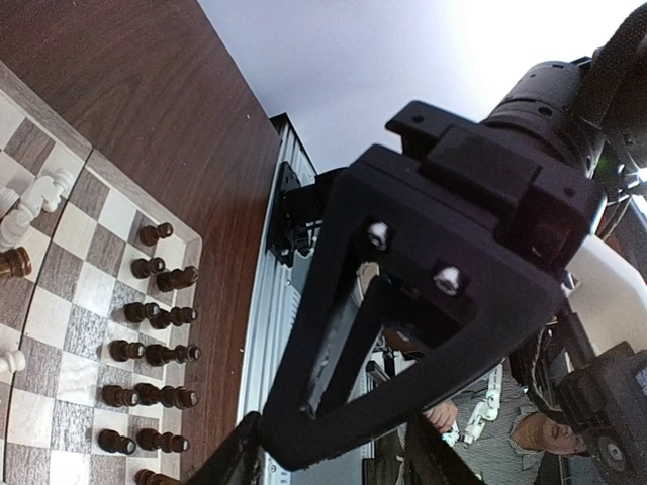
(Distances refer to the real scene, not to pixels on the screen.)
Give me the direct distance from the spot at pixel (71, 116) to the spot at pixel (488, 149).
11.5 inches
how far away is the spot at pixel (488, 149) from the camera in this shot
3.1 inches
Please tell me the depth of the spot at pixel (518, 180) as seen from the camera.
2.9 inches
